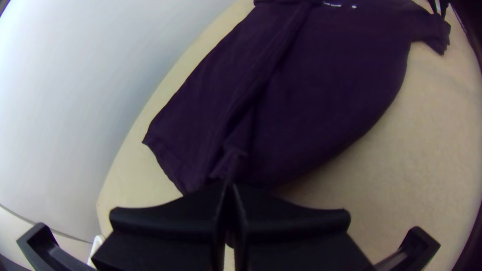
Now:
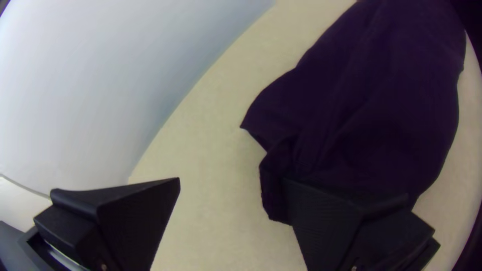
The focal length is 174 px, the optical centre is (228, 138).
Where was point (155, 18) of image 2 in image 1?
[106, 85]
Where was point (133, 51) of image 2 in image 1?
[94, 109]
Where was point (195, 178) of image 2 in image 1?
[128, 181]
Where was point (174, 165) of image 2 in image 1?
[120, 178]
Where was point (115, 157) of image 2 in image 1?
[89, 187]
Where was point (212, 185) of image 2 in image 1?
[134, 181]
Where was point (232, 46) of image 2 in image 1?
[150, 101]
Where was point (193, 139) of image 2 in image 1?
[128, 160]
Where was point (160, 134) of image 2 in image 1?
[114, 163]
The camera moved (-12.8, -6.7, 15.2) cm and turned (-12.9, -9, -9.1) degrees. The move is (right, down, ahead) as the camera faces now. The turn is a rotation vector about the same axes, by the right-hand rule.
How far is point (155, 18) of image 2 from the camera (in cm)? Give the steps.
Same point in image 1: (106, 85)
Lens distortion: too large to triangulate
Depth by eye ≈ 27.7 cm
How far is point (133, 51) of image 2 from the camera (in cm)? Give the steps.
Same point in image 1: (94, 109)
Lens distortion: too large to triangulate
Depth by eye ≈ 29.9 cm
